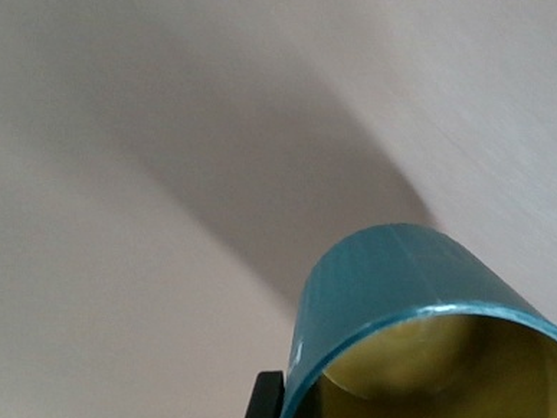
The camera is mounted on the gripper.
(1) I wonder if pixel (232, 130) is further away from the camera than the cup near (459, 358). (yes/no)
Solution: yes
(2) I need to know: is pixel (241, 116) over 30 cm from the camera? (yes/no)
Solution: no
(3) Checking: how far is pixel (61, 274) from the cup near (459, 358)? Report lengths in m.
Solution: approximately 0.19 m
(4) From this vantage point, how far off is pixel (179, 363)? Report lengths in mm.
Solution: approximately 279 mm
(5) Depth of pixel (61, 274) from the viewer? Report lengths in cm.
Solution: approximately 27 cm
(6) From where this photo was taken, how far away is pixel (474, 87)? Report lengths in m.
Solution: approximately 0.22 m
